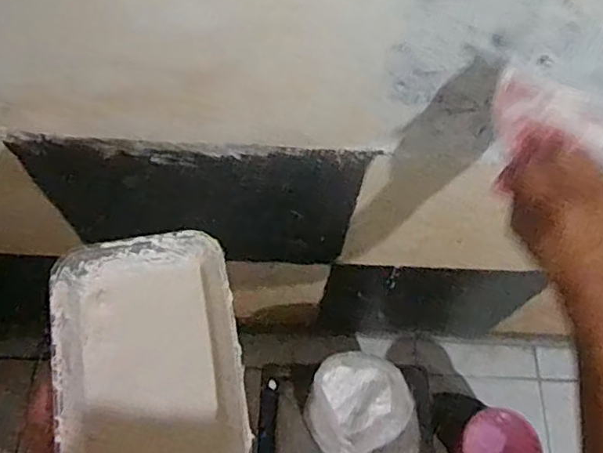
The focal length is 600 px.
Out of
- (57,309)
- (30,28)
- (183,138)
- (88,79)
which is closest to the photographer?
(57,309)

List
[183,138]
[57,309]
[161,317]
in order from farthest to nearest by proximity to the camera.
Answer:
1. [183,138]
2. [161,317]
3. [57,309]

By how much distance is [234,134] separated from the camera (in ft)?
2.10

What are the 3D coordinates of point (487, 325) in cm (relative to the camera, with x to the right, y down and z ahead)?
(42.9, 22.5, 141.4)

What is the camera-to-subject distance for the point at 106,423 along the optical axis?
0.43 m

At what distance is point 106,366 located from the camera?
1.449ft

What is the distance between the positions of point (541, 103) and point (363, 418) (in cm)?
66.1

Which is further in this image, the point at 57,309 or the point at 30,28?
the point at 30,28

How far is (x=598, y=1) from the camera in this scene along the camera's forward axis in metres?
0.45

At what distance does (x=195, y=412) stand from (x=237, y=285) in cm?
66.5

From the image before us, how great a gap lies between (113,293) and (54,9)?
0.24 m

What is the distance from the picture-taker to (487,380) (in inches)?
55.67

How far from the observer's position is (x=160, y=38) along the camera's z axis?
0.51 metres

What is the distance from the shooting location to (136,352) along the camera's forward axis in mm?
449

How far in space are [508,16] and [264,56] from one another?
0.664ft

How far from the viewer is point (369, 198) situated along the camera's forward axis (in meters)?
0.77

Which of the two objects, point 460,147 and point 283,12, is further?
point 460,147

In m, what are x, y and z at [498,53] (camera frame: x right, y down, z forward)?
(0.167, -0.146, 0.496)

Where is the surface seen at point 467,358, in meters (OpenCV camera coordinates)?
(0.388, 0.303, 1.435)

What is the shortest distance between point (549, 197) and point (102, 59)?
402 millimetres

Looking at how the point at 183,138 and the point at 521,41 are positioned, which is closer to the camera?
the point at 521,41

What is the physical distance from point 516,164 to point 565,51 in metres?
0.12

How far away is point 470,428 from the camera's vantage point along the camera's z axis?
1.13 m
